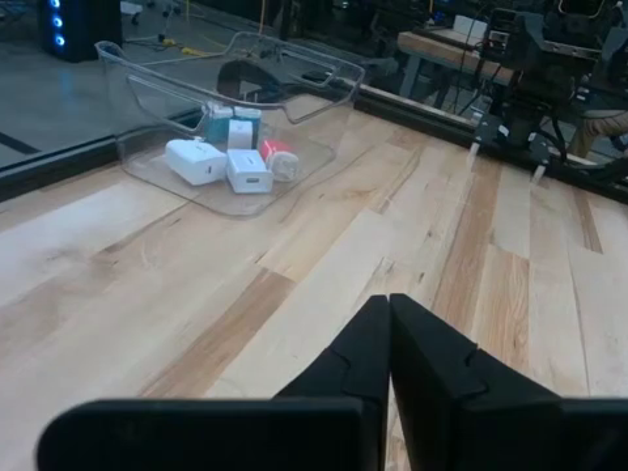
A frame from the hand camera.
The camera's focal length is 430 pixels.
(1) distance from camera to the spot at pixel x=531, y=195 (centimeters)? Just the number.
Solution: 56.4
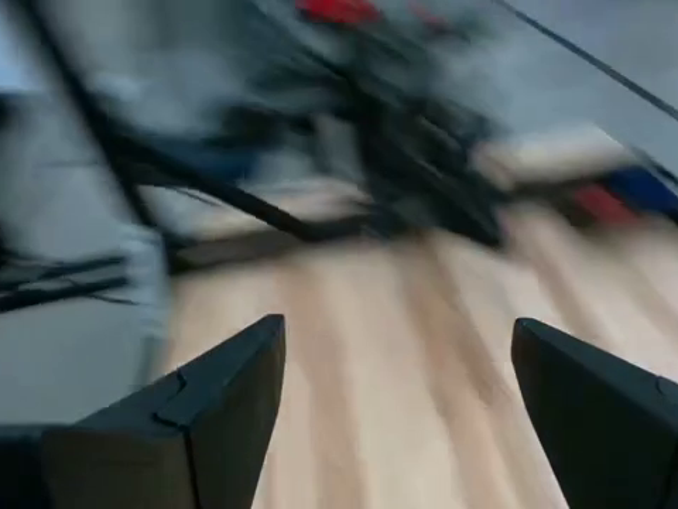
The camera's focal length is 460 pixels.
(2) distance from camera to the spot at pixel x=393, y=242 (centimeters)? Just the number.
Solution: 69.5
